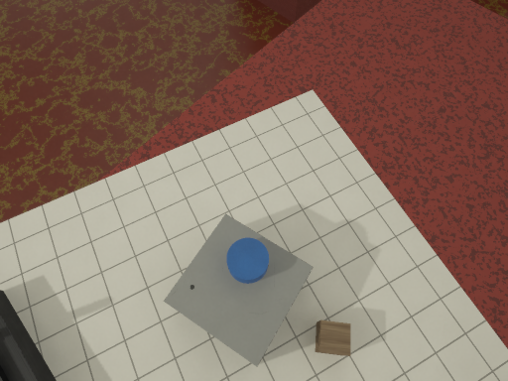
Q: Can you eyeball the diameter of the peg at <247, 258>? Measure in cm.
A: 4 centimetres
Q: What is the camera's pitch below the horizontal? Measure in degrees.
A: 65°
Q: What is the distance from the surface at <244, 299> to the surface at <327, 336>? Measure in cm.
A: 8 centimetres
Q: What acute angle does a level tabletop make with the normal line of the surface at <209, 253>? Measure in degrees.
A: 90°
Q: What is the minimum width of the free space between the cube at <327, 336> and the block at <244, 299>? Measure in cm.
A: 3 centimetres
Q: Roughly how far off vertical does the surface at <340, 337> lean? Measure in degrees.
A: 90°
